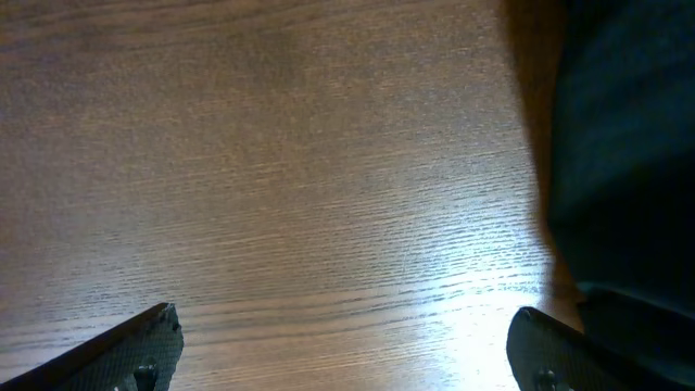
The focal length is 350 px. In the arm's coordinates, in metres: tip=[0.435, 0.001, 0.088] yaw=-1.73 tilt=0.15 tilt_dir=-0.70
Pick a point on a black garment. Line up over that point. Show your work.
Black garment: pixel (621, 213)
Going straight down, the gripper lands at: (331, 204)
Offset right in the picture ≈ 0.134 m
Offset up in the picture ≈ 0.005 m, ignoring height (the point only appears below the landing spot because of the viewpoint)
Picture right, in the arm's axes = (cos(yaw), sin(yaw)) = (cos(-1.73), sin(-1.73)) = (-0.159, -0.987)
Picture up, in the arm's axes = (-sin(yaw), cos(yaw)) = (0.987, -0.159)
Move = offset right × picture right + offset up × picture up = 0.134 × (-0.159, -0.987) + 0.005 × (0.987, -0.159) = (-0.016, -0.133) m
Target = tip + move = (0.435, 0.001) + (-0.016, -0.133) = (0.419, -0.132) m
Distance to move = √((-0.016)² + (-0.133)²) = 0.134 m
Lined up before the move (within 0.02 m)? 0.134 ≥ 0.02, so no
